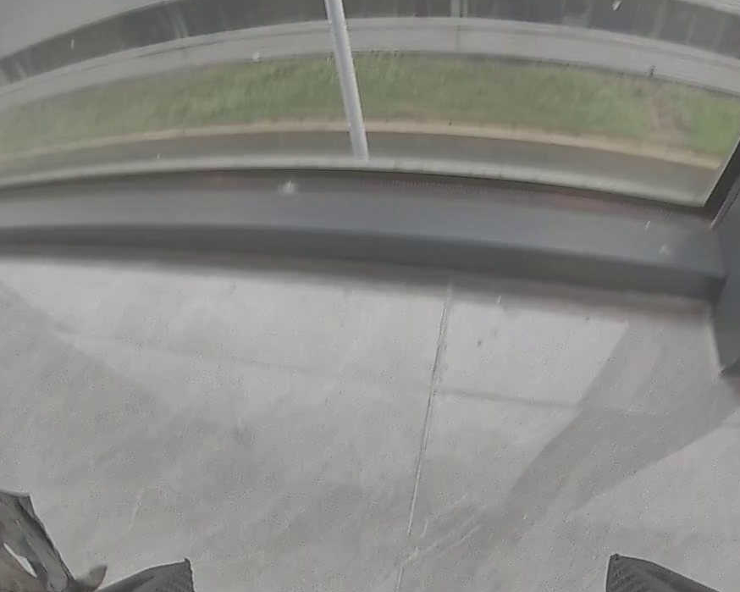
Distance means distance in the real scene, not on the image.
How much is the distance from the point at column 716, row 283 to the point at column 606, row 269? Best guess: 0.110 metres.
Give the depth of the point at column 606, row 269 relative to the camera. Approximately 0.373 metres.
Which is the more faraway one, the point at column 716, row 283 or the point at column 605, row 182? The point at column 605, row 182 is further away.
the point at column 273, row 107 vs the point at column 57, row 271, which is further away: The point at column 57, row 271.
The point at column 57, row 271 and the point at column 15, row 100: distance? Just about 0.231 metres.
